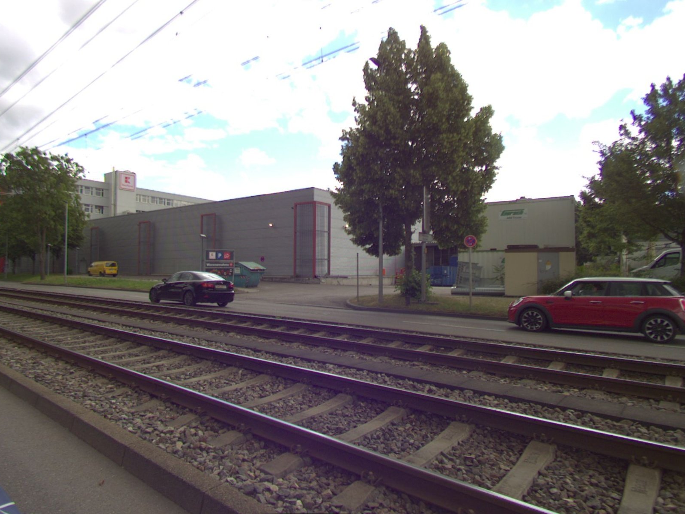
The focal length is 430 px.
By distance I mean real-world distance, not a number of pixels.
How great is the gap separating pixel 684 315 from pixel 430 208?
10145mm

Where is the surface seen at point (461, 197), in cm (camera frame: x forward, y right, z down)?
(1830, 496, -242)

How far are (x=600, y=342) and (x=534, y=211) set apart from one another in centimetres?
1696

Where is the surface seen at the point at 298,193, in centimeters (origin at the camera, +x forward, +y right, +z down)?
(4400, -458, -639)

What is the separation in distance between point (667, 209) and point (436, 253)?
44.3 m

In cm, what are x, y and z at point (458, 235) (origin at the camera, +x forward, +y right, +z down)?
(1955, 513, -91)

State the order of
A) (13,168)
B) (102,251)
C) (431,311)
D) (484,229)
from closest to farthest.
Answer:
1. (431,311)
2. (484,229)
3. (13,168)
4. (102,251)

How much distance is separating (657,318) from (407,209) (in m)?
10.0

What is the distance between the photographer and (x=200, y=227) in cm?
5207

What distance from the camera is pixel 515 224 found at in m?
25.1

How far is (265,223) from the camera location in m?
46.7

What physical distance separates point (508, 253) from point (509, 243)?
309 centimetres

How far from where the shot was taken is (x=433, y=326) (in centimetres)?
1159

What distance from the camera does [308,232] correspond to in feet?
141

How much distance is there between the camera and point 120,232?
6396cm

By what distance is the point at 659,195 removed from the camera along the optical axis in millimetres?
16716

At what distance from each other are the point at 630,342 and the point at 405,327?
4718 millimetres

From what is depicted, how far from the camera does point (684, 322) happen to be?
9.71 meters

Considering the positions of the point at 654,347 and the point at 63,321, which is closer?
the point at 654,347

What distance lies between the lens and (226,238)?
5019 cm

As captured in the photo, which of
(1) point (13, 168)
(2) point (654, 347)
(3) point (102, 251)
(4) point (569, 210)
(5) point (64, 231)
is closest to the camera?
(2) point (654, 347)

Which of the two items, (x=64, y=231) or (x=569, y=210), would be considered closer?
(x=569, y=210)

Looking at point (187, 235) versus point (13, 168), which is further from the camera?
point (187, 235)
